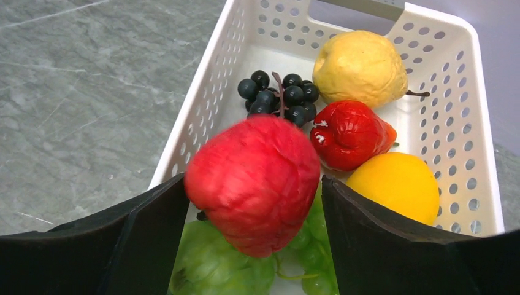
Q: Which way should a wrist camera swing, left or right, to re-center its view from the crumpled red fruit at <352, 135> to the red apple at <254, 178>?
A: Left.
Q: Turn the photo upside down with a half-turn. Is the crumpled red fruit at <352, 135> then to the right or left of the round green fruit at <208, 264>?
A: Left.
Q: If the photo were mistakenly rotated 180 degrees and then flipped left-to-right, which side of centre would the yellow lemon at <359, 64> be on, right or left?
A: Right.
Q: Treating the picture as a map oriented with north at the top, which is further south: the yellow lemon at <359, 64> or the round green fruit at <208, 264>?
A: The round green fruit.
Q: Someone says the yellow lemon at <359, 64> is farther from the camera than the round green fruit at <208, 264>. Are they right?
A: Yes.
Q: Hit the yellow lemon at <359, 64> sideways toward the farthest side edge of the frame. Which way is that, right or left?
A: Left.
